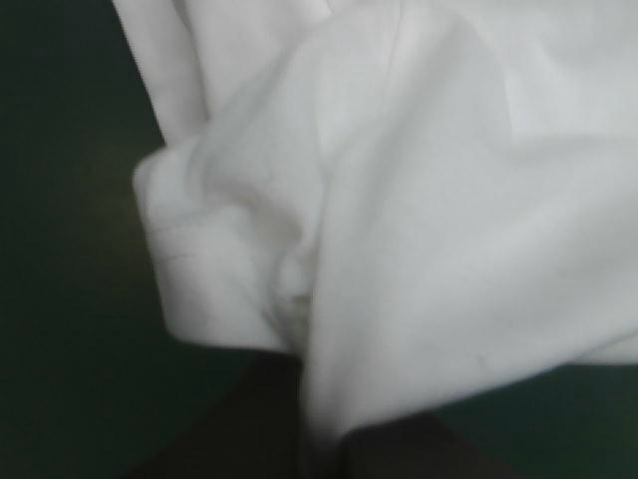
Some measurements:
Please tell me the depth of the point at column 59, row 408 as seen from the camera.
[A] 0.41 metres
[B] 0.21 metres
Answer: [B]
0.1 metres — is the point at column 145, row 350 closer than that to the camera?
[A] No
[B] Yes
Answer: [A]
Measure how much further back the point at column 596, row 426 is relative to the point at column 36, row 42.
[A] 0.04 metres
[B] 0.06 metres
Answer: [A]
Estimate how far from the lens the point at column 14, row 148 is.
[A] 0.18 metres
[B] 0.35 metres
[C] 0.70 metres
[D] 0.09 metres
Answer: [A]
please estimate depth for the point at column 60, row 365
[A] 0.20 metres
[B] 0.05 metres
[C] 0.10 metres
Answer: [A]
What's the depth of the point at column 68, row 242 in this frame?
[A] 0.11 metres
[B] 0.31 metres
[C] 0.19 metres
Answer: [C]
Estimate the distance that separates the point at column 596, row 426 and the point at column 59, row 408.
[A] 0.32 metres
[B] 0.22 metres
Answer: [B]
